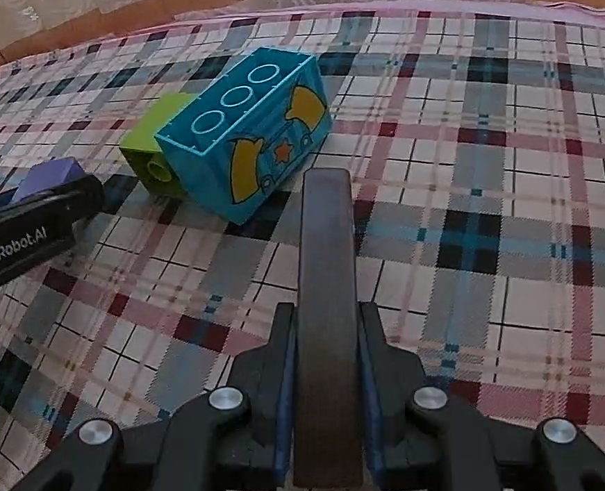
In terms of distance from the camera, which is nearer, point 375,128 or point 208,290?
point 208,290

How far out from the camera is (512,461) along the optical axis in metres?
0.06

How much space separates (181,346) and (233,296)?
2.6cm

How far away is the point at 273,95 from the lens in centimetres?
14.8

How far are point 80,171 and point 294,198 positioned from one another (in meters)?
0.12

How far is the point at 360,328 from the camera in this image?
10.6 centimetres

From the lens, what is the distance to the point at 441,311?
0.423 ft

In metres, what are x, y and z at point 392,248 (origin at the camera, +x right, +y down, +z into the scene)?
(0.031, 0.001, 0.147)

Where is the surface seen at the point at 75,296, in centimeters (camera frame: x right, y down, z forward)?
(-10.0, 2.5, 17.0)

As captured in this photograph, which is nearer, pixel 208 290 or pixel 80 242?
pixel 208 290

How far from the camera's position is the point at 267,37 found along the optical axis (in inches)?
10.25

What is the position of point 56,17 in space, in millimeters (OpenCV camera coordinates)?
(-268, -235, 353)

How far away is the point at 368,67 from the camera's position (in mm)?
213

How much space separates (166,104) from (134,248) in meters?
0.07

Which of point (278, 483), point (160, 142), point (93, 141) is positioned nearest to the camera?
point (278, 483)

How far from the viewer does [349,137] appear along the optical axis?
18.5 centimetres

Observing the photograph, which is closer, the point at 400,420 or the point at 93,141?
the point at 400,420

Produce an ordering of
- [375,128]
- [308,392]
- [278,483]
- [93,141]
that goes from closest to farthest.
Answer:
[278,483] → [308,392] → [375,128] → [93,141]

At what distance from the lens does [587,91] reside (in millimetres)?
166

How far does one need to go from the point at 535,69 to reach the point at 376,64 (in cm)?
8.7

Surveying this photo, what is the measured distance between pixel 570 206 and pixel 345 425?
4.57 inches

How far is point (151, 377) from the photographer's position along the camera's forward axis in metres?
0.14

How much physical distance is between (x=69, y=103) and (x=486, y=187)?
301 mm
